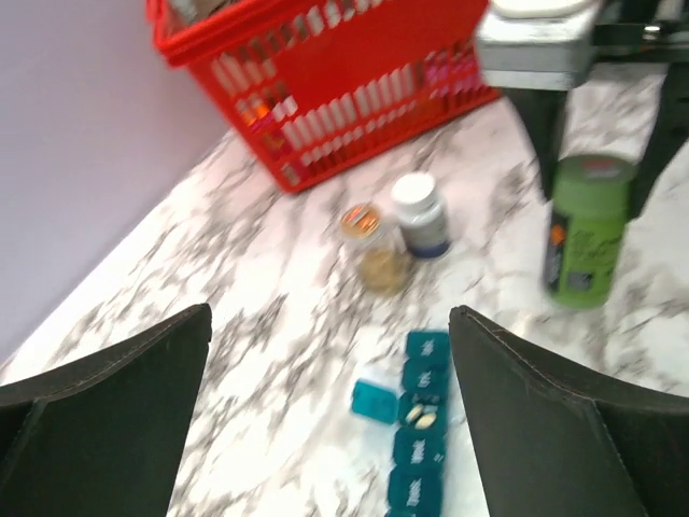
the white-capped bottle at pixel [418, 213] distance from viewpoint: 392 mm
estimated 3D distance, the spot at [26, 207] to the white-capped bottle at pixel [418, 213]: 506 mm
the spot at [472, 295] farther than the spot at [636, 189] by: 155 mm
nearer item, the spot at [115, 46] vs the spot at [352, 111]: the spot at [352, 111]
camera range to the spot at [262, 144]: 492 mm
